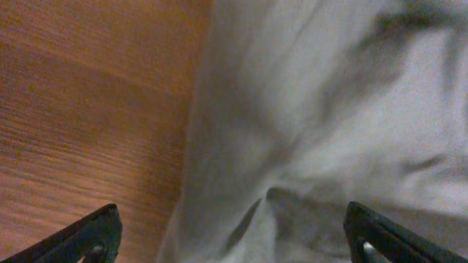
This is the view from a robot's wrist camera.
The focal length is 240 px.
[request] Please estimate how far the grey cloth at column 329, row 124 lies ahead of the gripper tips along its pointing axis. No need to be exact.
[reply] 0.07 m
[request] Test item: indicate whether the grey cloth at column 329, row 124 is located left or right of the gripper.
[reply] right
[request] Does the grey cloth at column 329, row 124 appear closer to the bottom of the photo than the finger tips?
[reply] no
